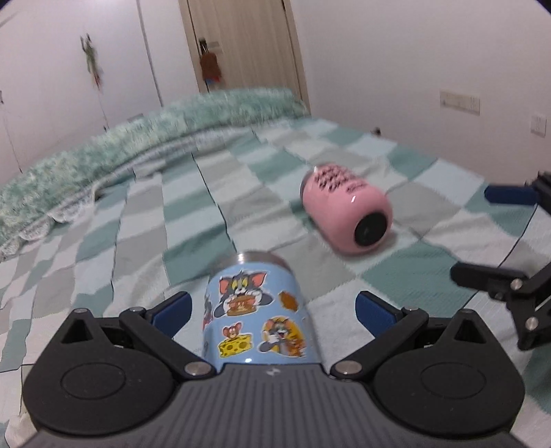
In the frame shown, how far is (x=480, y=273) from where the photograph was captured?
0.362ft

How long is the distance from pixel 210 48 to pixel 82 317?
2.04 m

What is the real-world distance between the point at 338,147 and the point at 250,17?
1.82 m

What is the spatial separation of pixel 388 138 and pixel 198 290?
1.68 meters

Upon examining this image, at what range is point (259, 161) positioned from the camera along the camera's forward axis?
22.02 inches

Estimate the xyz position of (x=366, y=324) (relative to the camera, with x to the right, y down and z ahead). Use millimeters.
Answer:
(48, 50, 125)

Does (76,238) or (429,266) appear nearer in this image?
(429,266)

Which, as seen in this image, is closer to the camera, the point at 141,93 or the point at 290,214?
the point at 290,214

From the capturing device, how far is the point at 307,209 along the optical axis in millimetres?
327

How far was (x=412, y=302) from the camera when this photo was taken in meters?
0.21

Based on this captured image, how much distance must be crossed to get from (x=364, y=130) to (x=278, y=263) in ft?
5.97

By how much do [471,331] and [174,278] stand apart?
0.30 metres

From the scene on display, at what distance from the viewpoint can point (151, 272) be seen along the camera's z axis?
0.30 m

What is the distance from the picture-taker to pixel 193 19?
1.35 m

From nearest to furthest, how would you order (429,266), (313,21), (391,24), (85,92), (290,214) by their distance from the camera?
1. (429,266)
2. (290,214)
3. (391,24)
4. (85,92)
5. (313,21)

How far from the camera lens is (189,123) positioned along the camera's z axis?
2.345ft

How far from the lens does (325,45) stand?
1577mm

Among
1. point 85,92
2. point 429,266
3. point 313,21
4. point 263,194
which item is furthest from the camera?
point 313,21

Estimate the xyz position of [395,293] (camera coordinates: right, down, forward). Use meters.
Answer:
(0.116, 0.062, 0.224)

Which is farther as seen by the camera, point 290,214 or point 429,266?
point 290,214

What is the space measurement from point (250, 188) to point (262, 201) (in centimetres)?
6.3

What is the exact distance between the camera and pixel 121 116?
147.5 cm

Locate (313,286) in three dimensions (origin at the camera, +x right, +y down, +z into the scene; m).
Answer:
(0.039, 0.058, 0.255)
